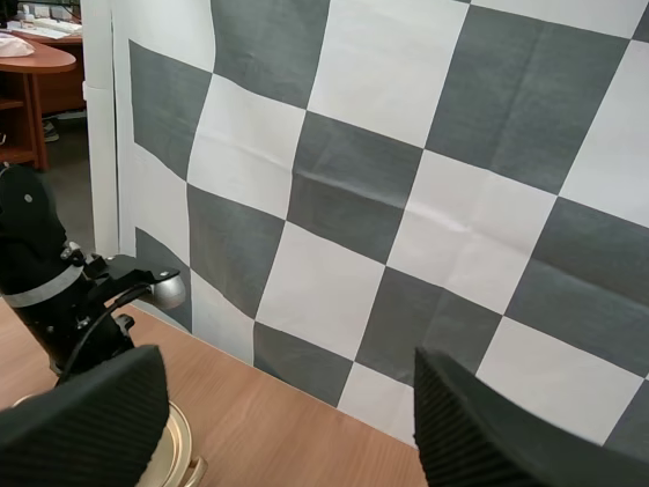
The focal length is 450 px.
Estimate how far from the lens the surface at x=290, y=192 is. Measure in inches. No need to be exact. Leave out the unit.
24
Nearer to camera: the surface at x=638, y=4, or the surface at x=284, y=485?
surface at x=638, y=4
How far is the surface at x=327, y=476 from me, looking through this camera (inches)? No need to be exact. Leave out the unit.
22
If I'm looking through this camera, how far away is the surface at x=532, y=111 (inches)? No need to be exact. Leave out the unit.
18
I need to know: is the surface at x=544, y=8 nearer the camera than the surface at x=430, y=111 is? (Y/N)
Y
